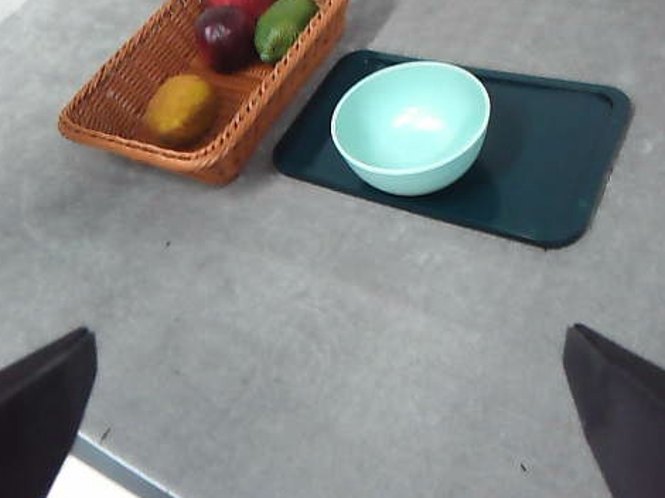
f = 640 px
Query: Is the mint-teal bowl at x=409, y=125 leftwards compared to the claw?
A) Yes
B) No
Result: B) No
Query: Distance from the jaw tips to the plate at x=544, y=153 along the approach axis?
A) 14.6 in
B) 32.9 in
C) 21.9 in
D) 9.7 in
Result: A) 14.6 in
Query: camera to the mint-teal bowl at x=409, y=125 distance pls
A) 35.3 in
B) 21.0 in
C) 59.3 in
Result: B) 21.0 in
Query: Is the plate at x=544, y=153 leftward or rightward of the gripper?
A) right
B) left
Result: A) right
